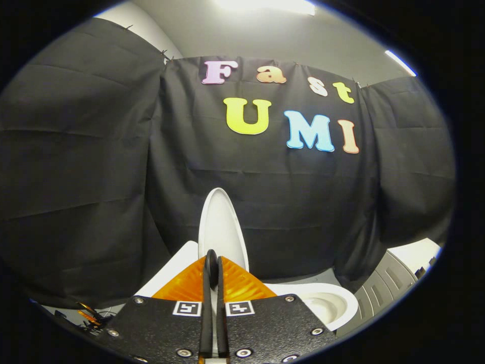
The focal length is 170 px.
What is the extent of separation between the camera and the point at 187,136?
102.0cm

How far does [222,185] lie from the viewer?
3.489ft

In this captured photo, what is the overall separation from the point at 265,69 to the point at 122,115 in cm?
119.1

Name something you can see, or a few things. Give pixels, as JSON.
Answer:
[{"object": "speckled matte plate", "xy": [273, 323]}]

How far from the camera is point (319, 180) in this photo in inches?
42.94

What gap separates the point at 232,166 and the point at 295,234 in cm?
70.1

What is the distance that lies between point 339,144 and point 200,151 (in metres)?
1.043

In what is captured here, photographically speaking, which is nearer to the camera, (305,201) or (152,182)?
(152,182)

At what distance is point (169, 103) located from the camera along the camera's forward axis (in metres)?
0.978

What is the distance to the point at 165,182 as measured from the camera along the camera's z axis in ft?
3.197

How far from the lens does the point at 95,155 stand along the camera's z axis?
524 millimetres

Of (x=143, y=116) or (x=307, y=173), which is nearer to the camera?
(x=143, y=116)

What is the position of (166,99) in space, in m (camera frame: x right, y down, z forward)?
(-0.521, -0.701, 0.977)

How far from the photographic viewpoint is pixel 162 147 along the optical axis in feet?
3.215

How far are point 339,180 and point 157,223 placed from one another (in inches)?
53.46

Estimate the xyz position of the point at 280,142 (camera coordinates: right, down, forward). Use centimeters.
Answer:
(26.7, -31.0, 108.8)

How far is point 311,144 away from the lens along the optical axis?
3.587ft
